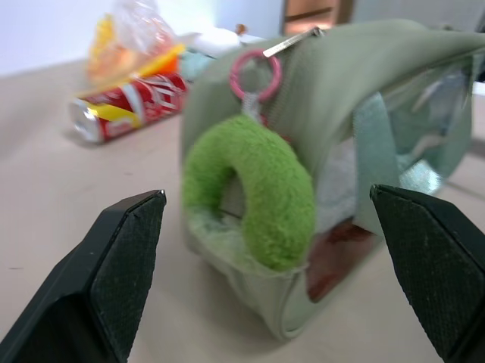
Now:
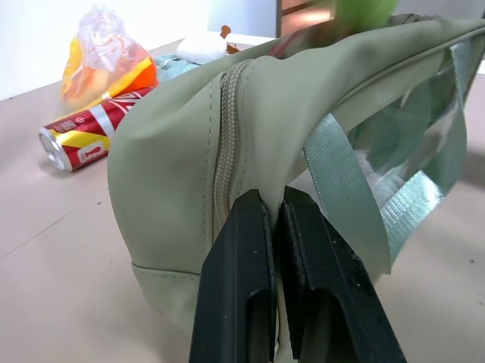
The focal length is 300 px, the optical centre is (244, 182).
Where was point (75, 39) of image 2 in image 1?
[103, 21]
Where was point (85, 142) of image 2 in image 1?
[115, 116]
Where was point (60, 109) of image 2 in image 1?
[83, 85]
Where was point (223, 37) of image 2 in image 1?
[239, 35]
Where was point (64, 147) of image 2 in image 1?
[96, 117]
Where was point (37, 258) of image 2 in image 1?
[73, 216]
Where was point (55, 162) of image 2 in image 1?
[82, 133]
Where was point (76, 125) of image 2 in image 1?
[108, 99]
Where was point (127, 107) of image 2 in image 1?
[156, 89]
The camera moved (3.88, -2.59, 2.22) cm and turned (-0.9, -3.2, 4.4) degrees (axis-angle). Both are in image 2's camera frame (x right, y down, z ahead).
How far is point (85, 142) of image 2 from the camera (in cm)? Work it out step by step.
In image 1: (115, 116)
Lens distortion: small
With the camera's turn undone = (115, 116) rotated by (0.9, 3.2, -4.4) degrees = (129, 122)
Shift in x = 129 − 85 = 44 px
Pixels from centre = 129 − 244 = -115 px
Depth = (focal length × move right − pixels from centre × move ahead) ÷ shift = (300 × 3.88 − (-115) × 2.22) ÷ 44 = (1164 − (-255.3)) ÷ 44 = 1419.3 ÷ 44 = 32.3 cm
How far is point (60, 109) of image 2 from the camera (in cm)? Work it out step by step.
In image 1: (83, 85)
Lens distortion: small
With the camera's turn undone = (83, 85) rotated by (0.9, 3.2, -4.4) degrees = (96, 94)
Shift in x = 96 − 60 = 36 px
Pixels from centre = 96 − 244 = -148 px
Depth = (focal length × move right − pixels from centre × move ahead) ÷ shift = (300 × 3.88 − (-148) × 2.22) ÷ 36 = (1164 − (-328.56)) ÷ 36 = 1492.56 ÷ 36 = 41.5 cm
